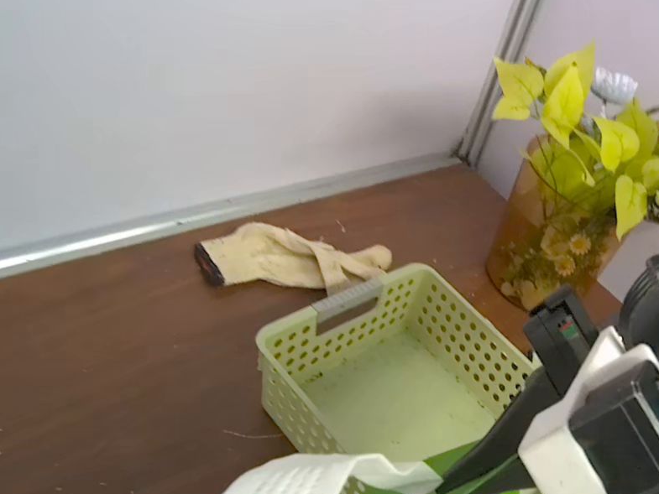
the beige sock seen at x=290, y=261 z distance from camera (m) = 0.666
pixel x=398, y=275 z distance from camera (m) = 0.573
pixel x=233, y=224 z distance from camera (m) = 0.713
pixel x=14, y=56 z distance from camera (m) = 0.547
pixel x=587, y=135 z distance from camera (m) = 0.574
pixel x=330, y=136 z distance from camera (m) = 0.785
pixel x=86, y=167 depth value (m) = 0.635
